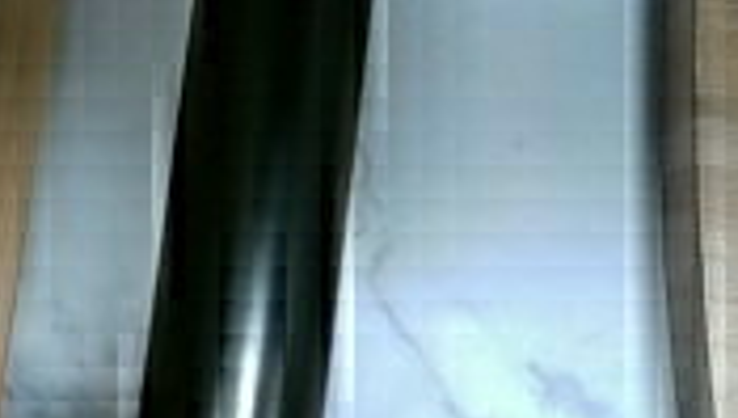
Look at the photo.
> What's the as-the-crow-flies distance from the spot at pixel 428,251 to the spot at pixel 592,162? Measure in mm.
35 mm.
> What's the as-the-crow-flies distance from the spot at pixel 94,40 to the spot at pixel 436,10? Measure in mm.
65 mm.
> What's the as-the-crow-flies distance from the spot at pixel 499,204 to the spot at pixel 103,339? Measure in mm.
78 mm.
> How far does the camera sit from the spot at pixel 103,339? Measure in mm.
239 mm.
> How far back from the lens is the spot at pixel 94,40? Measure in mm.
242 mm.
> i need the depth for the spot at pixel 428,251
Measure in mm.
244 mm.
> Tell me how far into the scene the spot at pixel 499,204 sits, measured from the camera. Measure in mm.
245 mm.
